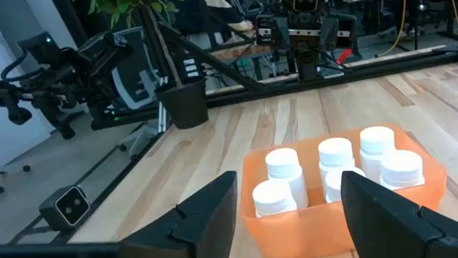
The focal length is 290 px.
Input: Left or right: where is the white cap at (335, 147) relative to the jaws?
Output: Right, judging by the image.
Input: In the wrist view, how should the gripper be shifted to sit in line with the orange basket at (300, 235)?
Output: Roughly 0.017 m to the right and 0.115 m down.
Input: From the tips of the fingers, how far forward along the approach axis is the bottle at (282, 160)?
Output: Roughly 0.148 m ahead of the tips.
Input: what is distance of the orange basket at (300, 235) to the camera
Output: 0.254 m or so.
Input: How far does the hand have to reach forward to get level with the white cap at (335, 147)?
Output: 0.146 m or so.
Input: If the jaws kept going straight ahead, would they pass within 0.035 m of the bottle at (282, 160)?
Output: no
